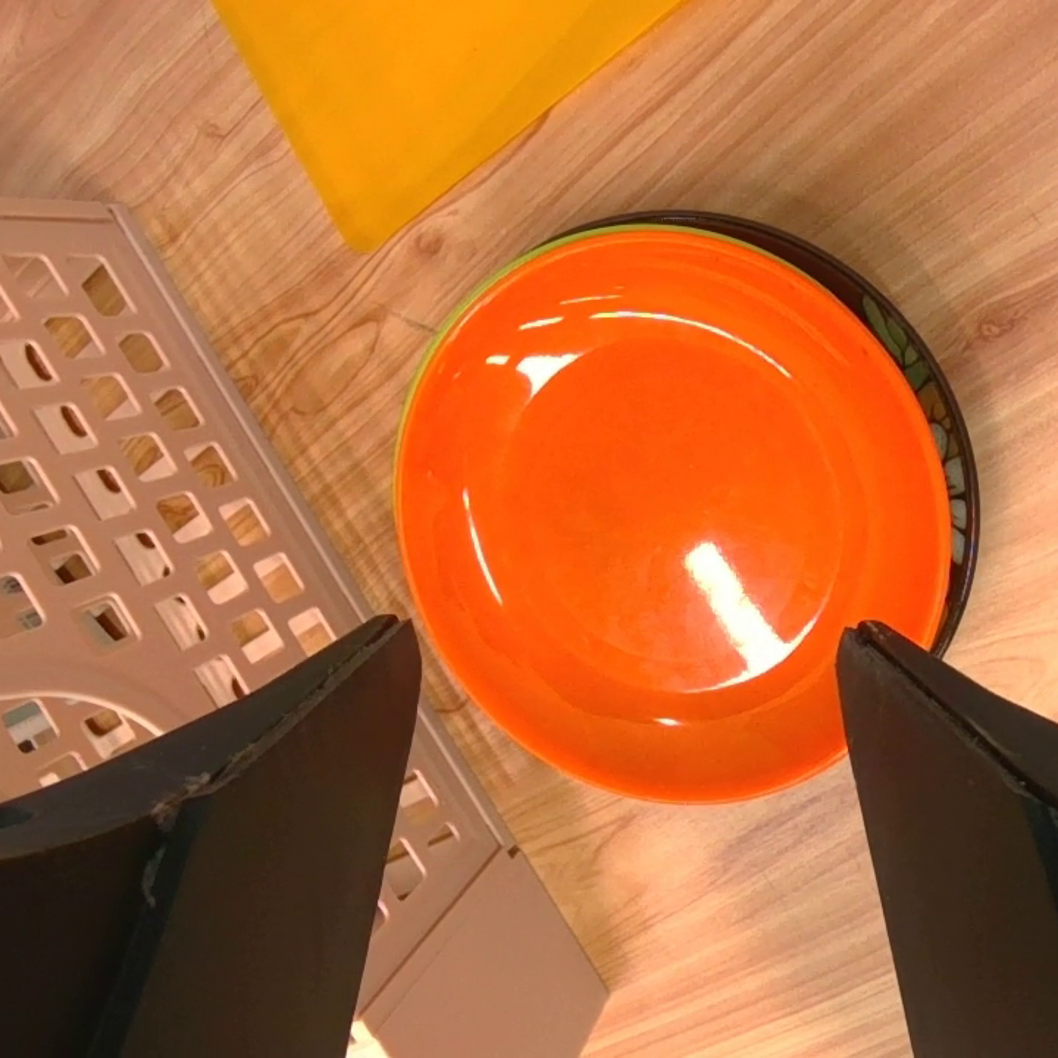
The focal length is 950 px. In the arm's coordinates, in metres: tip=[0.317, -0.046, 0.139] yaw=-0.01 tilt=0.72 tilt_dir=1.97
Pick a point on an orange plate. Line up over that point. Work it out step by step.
Orange plate: at (672, 509)
Going straight down, the gripper lands at: (759, 505)
Error right in the image ≈ -0.024 m
Error up in the image ≈ -0.003 m
Image right, in the arm's axes = (cos(yaw), sin(yaw)) = (cos(-0.01), sin(-0.01)) = (1.000, -0.010)
Image up, in the arm's axes = (-sin(yaw), cos(yaw)) = (0.010, 1.000)
Move = error right × image right + error up × image up = -0.024 × (1.000, -0.010) + (-0.003) × (0.010, 1.000) = (-0.024, -0.003) m
Goal = tip + move = (0.317, -0.046) + (-0.024, -0.003) = (0.293, -0.049) m
Distance to move = √((-0.024)² + (-0.003)²) = 0.024 m
Lined up before moving (within 0.02 m)? 0.024 ≥ 0.02, so no
